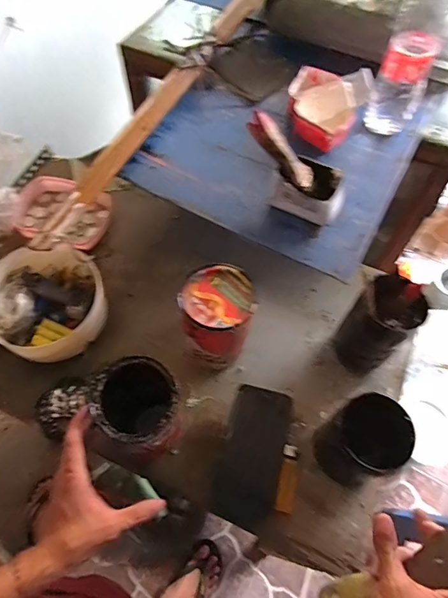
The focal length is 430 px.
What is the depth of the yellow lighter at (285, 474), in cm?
58.0
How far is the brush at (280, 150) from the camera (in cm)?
55.8
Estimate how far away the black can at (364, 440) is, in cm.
53.4
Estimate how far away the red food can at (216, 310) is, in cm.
60.7
